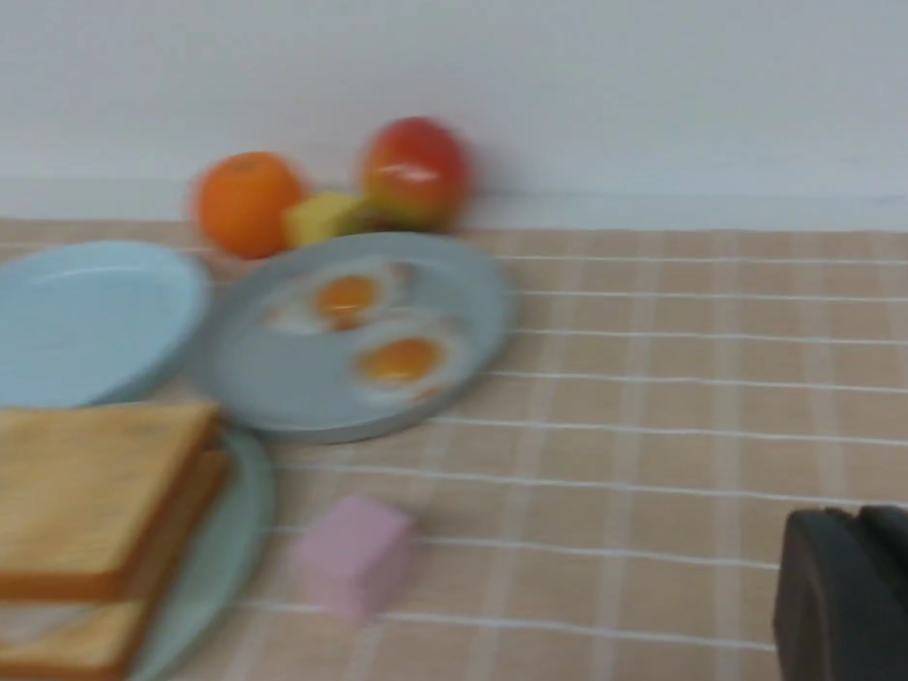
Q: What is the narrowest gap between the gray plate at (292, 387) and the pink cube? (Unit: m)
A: 0.068m
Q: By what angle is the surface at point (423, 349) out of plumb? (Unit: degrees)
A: 87°
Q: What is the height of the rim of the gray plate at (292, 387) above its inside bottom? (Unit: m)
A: 0.015m
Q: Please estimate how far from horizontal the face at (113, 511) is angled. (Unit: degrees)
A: 5°
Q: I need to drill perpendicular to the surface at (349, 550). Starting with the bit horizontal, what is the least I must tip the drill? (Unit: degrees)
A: 88°
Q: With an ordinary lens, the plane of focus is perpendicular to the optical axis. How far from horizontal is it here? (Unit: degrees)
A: 52°
